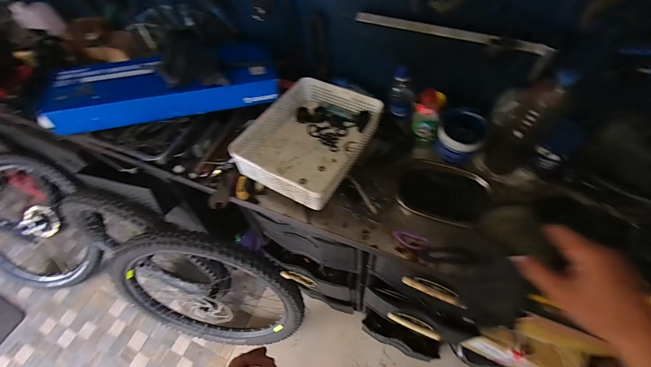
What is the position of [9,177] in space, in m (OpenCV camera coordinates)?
(-1.640, -0.033, 1.545)

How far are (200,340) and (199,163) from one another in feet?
3.202

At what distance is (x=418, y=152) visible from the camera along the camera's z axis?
2.537 ft

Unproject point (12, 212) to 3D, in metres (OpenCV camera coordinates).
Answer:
(-1.726, 0.161, 1.642)

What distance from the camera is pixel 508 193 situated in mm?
670

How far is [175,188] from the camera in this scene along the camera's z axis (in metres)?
0.974

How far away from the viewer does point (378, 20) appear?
0.648 meters

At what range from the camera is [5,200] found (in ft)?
5.162

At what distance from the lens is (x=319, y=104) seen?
2.761 ft

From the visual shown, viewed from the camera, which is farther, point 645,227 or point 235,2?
point 235,2

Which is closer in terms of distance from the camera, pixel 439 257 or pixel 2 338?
pixel 439 257

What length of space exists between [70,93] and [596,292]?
3.225ft

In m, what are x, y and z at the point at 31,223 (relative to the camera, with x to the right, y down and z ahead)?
(-1.349, 0.183, 1.365)

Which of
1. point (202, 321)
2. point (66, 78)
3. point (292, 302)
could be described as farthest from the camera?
point (202, 321)

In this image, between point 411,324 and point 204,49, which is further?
point 411,324

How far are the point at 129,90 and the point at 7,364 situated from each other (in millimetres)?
1502

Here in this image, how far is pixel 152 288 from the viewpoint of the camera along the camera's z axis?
137.2 centimetres

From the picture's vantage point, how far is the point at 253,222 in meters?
0.890

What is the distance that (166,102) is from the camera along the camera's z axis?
27.06 inches

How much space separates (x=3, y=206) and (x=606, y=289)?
2.369m

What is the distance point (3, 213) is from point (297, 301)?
1739 millimetres

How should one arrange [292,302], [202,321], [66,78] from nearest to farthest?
[66,78] → [292,302] → [202,321]

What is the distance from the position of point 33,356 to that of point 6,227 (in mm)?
724
